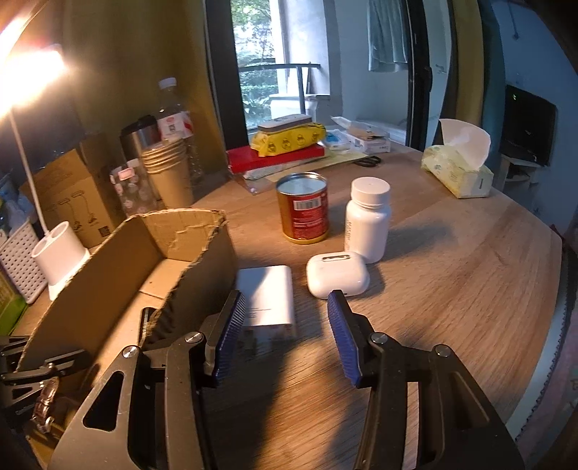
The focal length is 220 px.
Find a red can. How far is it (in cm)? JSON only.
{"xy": [302, 193], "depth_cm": 21.0}
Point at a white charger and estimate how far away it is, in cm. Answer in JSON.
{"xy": [342, 270], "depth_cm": 18.1}
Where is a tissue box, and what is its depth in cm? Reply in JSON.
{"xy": [442, 160], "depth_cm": 29.6}
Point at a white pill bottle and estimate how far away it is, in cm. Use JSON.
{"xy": [368, 213], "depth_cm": 17.8}
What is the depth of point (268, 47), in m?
1.89
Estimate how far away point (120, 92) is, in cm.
27.1
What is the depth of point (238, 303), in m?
0.11
